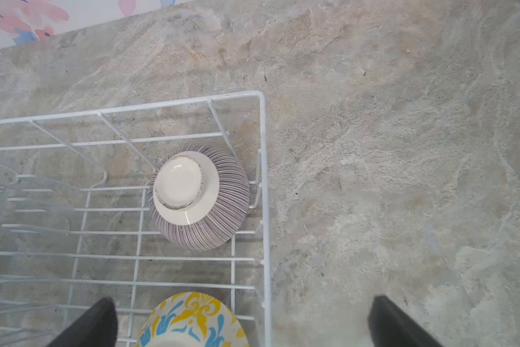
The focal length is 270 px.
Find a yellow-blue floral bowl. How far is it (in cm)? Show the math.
Location: (190, 329)
Edge pixels: (135, 345), (248, 345)
Apparent size = 248 − 135 = 113 px
Real size ≈ 9.9 cm
Depth = focal length × real size ÷ apparent size = 270 × 9.9 ÷ 113 = 23.7 cm
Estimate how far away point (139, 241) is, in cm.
33.0
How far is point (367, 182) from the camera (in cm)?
29.5
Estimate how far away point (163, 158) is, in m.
0.359
